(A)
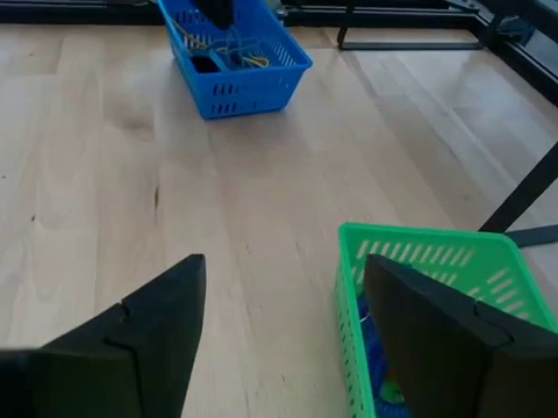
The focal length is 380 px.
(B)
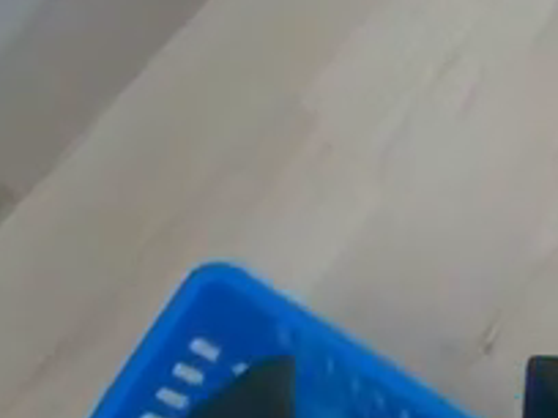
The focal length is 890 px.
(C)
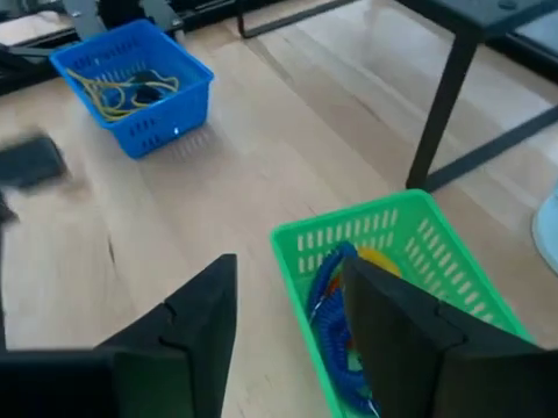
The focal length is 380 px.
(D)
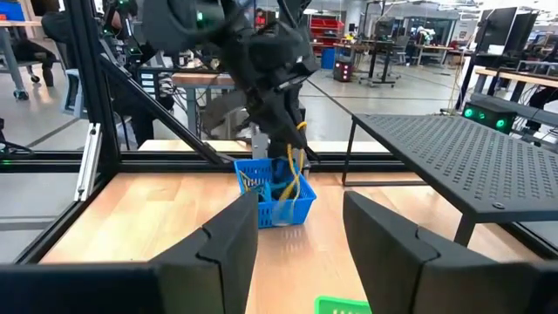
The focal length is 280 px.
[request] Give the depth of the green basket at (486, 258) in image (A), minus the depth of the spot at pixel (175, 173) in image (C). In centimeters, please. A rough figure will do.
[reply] -11 cm
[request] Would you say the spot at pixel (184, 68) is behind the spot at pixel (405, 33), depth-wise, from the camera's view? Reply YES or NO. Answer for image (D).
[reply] NO
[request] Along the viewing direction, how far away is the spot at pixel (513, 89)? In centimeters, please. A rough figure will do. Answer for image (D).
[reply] 319 cm
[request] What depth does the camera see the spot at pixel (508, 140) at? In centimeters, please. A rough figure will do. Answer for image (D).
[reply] 44 cm
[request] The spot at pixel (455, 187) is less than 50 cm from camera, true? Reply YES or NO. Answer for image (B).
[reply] YES
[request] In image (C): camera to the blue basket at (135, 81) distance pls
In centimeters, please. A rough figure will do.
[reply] 42 cm
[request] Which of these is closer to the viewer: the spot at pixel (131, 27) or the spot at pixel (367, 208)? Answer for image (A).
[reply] The spot at pixel (367, 208)
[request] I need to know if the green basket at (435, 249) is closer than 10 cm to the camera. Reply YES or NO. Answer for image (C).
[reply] NO
